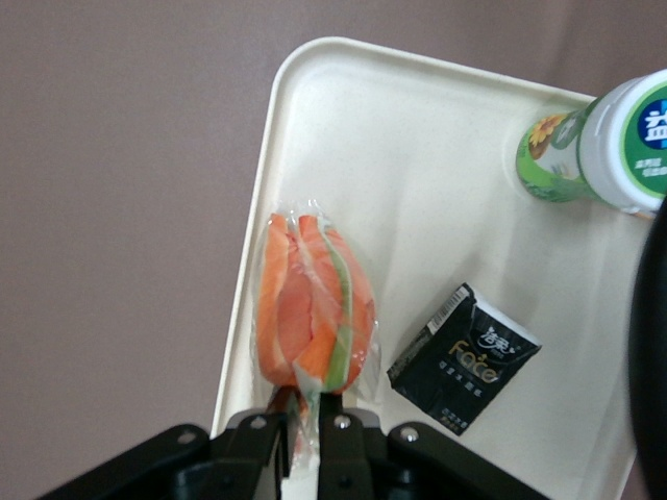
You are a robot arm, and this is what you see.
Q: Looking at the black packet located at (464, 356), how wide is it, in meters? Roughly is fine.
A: 0.07 meters
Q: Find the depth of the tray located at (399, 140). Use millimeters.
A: 231 millimeters
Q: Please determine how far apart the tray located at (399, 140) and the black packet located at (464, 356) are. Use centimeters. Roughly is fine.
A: 13 centimeters
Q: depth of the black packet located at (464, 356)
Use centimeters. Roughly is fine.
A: 22 centimeters
